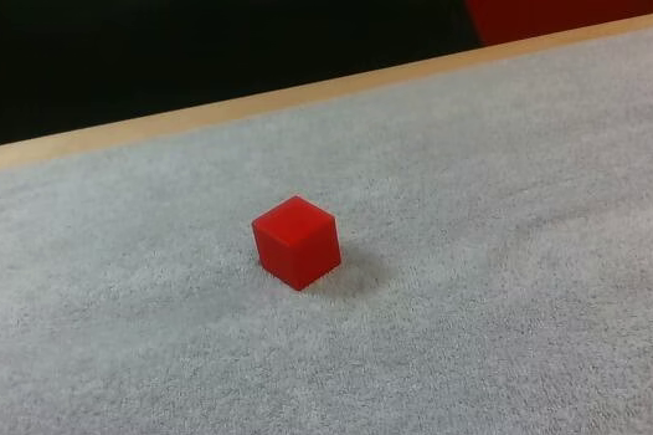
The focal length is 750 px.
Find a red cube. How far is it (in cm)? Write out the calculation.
Pixel: (297, 233)
Endpoints: (275, 207), (320, 275)
Size in the image = sqrt((320 - 275)**2 + (275 - 207)**2) = 82 px
Real size ~ 5.2 cm
Distance from the camera = focal length * real size / size in the image = 750 * 5.2 / 82 = 47.6 cm
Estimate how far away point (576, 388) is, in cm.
40.0
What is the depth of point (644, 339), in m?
0.42
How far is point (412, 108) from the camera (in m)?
0.63
